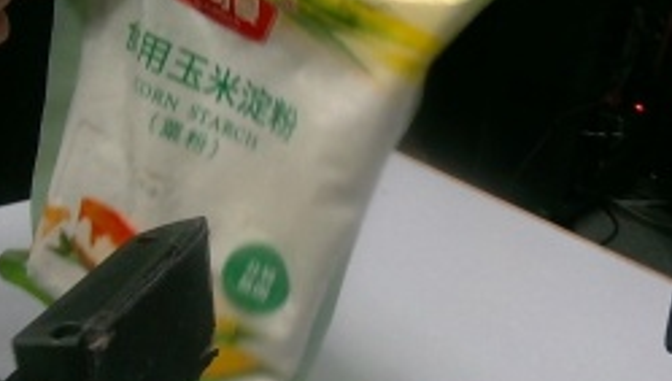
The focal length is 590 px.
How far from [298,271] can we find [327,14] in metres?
0.08

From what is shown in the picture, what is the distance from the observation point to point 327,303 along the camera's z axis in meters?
0.19

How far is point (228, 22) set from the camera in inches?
7.17

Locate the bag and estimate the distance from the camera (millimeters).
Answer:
(217, 147), 189 millimeters

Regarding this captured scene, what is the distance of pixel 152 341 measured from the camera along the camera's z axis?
0.243 feet

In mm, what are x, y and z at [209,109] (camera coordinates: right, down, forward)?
(-39, -25, 189)

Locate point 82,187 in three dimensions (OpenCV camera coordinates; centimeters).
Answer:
(-9.1, -0.1, 22.0)

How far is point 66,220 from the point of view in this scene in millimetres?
226

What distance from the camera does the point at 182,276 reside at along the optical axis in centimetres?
8.2

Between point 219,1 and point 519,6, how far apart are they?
1814 mm

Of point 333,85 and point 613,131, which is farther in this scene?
point 613,131

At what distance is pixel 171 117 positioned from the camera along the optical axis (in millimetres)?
196

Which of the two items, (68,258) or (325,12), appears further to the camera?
(68,258)

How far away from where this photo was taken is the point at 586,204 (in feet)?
6.55

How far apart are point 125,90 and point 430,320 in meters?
0.30

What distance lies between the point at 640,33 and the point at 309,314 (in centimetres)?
210.3

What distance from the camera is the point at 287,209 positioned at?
0.594ft

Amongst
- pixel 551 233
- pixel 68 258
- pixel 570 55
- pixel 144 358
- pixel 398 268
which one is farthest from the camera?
pixel 570 55
